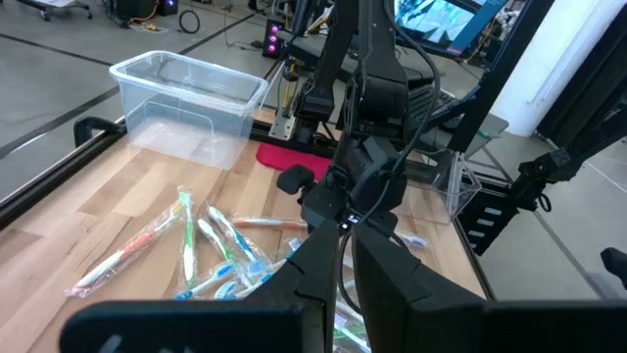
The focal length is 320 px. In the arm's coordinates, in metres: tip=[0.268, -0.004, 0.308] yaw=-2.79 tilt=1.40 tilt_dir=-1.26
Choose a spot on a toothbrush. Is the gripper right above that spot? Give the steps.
Toothbrush: at (220, 274)
Going straight down, the gripper lands: below the picture
Error right in the picture ≈ -0.071 m
Error up in the picture ≈ 0.222 m
Picture right, in the arm's axes = (cos(yaw), sin(yaw)) = (cos(-2.79), sin(-2.79)) = (-0.939, -0.344)
Picture up, in the arm's axes = (-sin(yaw), cos(yaw)) = (0.344, -0.939)
Move = error right × picture right + error up × picture up = -0.071 × (-0.939, -0.344) + 0.222 × (0.344, -0.939) = (0.143, -0.184) m
New position = tip + move = (0.268, -0.004) + (0.143, -0.184) = (0.411, -0.188) m
Distance to move = √(0.143² + (-0.184)²) = 0.233 m
Lined up (within 0.02 m)? 0.233 ≥ 0.02, so no
